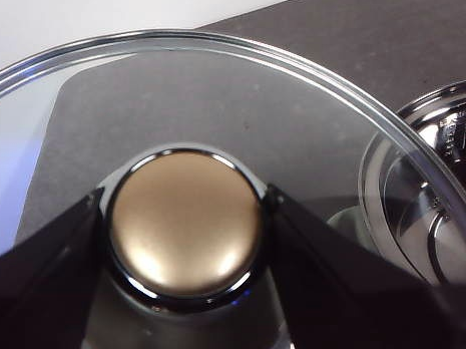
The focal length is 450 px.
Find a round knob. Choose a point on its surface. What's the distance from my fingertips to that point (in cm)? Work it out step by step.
Where the fingertips would meet: pixel (184, 200), depth ~ 13.3 cm
Round knob: pixel (184, 213), depth ~ 11.1 cm
Ahead = object depth - fingertip depth = 11.1 - 13.3 = -2.2 cm
Right of the fingertips ~ 0.0 cm
Down from the fingertips ~ -0.1 cm
Total distance = sqrt(ahead**2 + right**2 + down**2) = sqrt((-2.2)**2 + 0.0**2 + (-0.1)**2) = 2.2 cm
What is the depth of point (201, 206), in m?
0.112
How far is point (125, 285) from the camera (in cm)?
10.6
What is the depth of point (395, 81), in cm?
62.0
